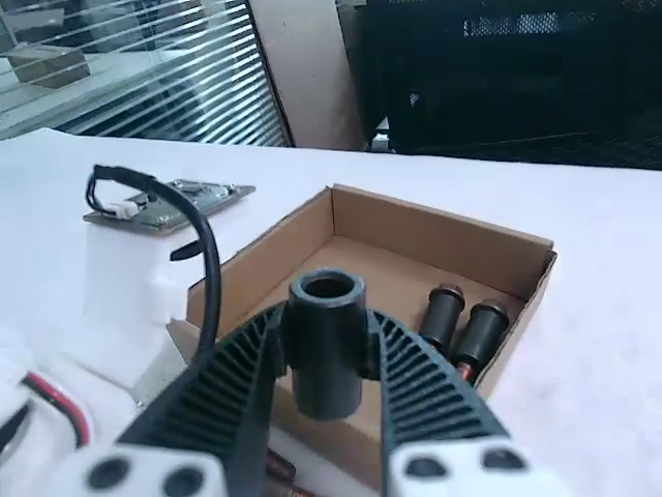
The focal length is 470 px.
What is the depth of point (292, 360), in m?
0.124
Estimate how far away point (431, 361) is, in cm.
10.4
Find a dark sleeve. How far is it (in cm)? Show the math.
Pixel: (326, 351)
Endpoints: (314, 270), (346, 418)
Size in the image = √((346 − 314)² + (418 − 270)²) = 151 px
True size ≈ 4.1 cm
Depth = focal length × true size / size in the image = 470 × 4.1 / 151 = 12.8 cm
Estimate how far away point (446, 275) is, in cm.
32.3
